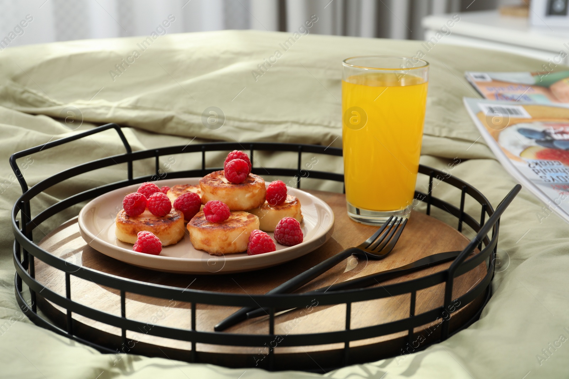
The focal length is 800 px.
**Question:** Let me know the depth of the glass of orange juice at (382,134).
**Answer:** 73.4 centimeters

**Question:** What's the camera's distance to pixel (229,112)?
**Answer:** 97.7 centimeters

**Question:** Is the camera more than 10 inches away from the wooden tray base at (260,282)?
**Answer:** Yep

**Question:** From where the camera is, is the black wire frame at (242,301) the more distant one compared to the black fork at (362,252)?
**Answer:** Nope

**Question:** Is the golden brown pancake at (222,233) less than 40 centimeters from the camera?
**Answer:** Nope

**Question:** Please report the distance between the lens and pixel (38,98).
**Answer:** 99.0 centimeters

